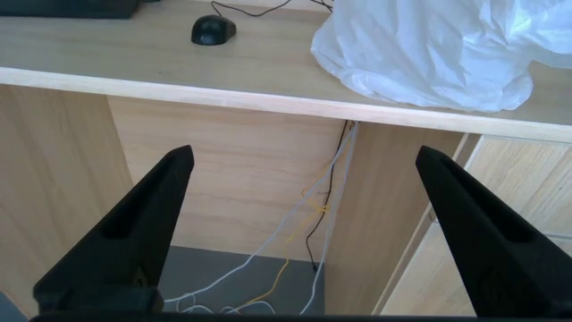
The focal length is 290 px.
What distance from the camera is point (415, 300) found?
0.473m

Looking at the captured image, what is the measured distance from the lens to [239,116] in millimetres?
817

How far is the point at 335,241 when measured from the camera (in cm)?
96.0

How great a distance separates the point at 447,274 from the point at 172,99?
43.7cm

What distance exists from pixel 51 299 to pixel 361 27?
1.032ft

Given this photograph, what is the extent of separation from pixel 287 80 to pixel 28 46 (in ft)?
1.052

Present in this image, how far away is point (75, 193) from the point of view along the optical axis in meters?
0.755

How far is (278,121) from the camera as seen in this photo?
2.661ft

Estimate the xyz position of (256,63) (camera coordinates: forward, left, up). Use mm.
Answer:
(349, 30, 128)

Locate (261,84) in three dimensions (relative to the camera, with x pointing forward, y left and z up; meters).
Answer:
(0.295, 0.020, 0.087)

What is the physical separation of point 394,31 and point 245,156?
0.676 m

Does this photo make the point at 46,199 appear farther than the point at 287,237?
No

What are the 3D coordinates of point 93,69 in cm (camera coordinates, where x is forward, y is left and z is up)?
(30.0, 19.5, 10.5)

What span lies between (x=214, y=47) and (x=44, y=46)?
0.667ft

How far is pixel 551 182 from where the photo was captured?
31.0 centimetres

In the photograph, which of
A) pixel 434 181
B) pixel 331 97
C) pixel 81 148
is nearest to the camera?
pixel 434 181

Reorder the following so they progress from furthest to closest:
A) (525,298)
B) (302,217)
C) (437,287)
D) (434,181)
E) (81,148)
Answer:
(302,217) > (81,148) > (437,287) > (434,181) > (525,298)

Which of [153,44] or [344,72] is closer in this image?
[344,72]

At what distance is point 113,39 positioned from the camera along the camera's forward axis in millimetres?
396

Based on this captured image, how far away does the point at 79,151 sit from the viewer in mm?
741

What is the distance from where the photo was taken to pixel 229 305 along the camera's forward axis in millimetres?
1033

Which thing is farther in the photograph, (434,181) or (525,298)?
(434,181)

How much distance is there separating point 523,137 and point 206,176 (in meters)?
0.839
